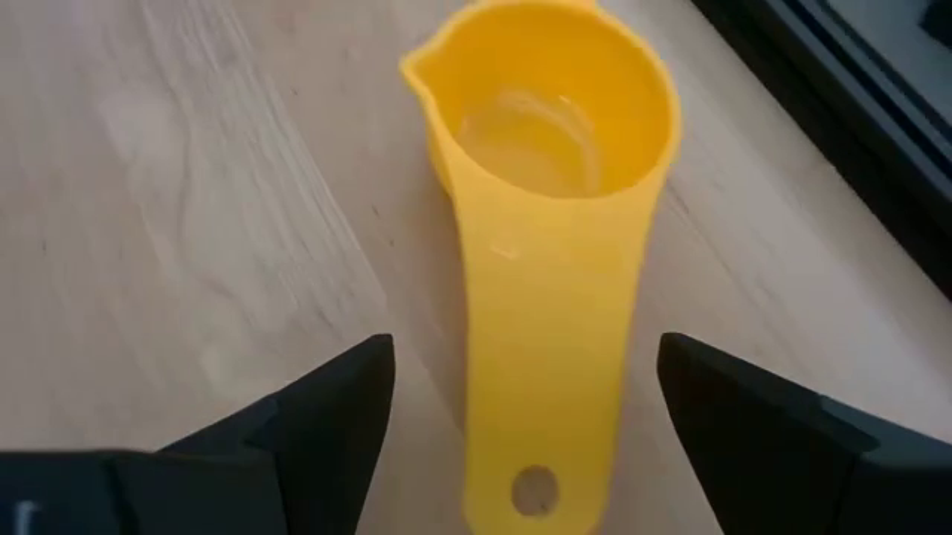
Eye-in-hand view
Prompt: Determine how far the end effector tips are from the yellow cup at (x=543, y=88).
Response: Roughly 3.1 inches.

